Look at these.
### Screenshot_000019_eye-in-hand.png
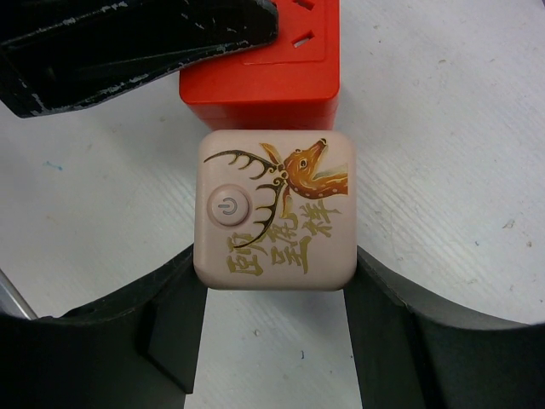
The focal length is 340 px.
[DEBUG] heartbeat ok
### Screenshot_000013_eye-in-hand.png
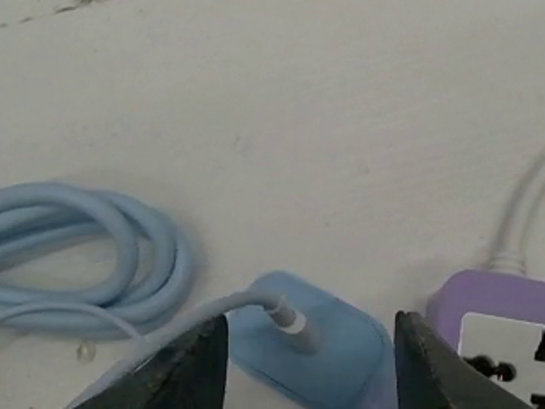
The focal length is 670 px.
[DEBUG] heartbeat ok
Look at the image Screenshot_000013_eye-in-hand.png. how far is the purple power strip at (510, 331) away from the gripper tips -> My estimate: 3.3 inches.
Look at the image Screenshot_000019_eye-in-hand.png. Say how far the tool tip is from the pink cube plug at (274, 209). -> Close to 1.6 inches.
